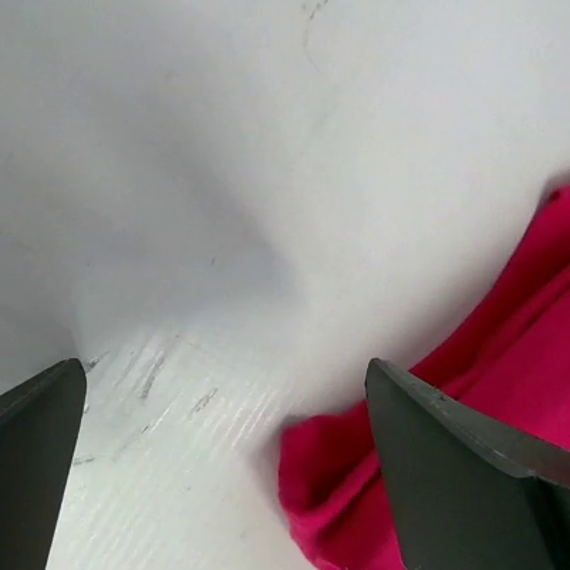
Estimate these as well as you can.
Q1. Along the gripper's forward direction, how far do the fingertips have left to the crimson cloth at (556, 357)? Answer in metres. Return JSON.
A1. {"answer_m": 0.026}

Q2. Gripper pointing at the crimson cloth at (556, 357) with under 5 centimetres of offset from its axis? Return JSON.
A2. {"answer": false}

